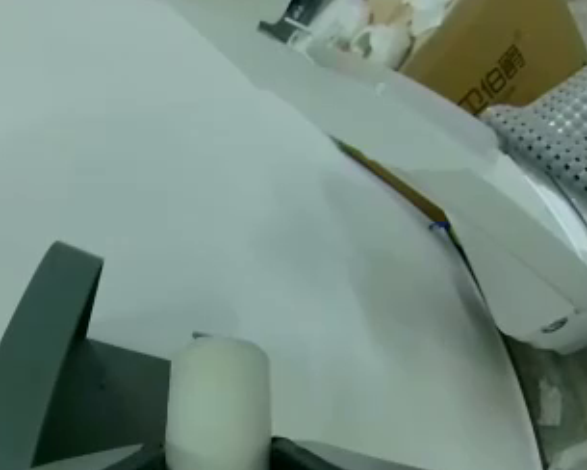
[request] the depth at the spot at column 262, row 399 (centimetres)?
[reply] About 9.2 cm.
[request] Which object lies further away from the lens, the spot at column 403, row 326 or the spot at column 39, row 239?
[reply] The spot at column 403, row 326.
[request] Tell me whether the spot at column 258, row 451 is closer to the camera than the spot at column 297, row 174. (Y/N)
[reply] Y.
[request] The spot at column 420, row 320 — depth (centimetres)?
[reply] About 45.2 cm.
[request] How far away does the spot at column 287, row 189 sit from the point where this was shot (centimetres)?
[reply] About 45.2 cm.
